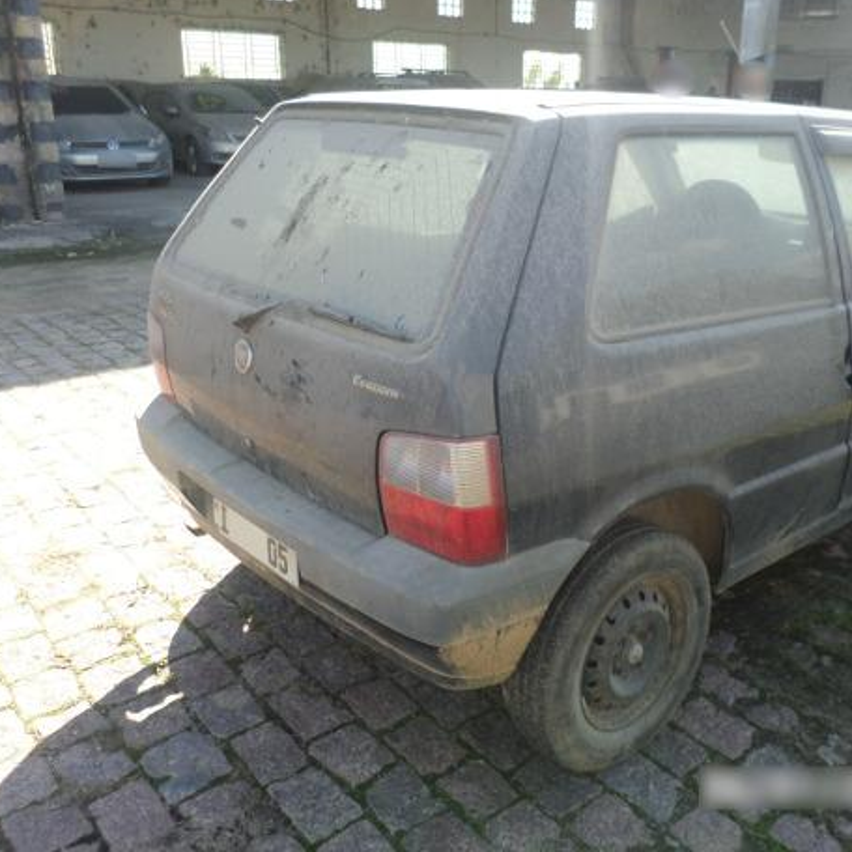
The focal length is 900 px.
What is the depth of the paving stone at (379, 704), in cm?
278.3
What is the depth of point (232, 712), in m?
2.717
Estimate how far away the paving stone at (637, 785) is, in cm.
251.0
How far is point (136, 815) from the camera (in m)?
2.320
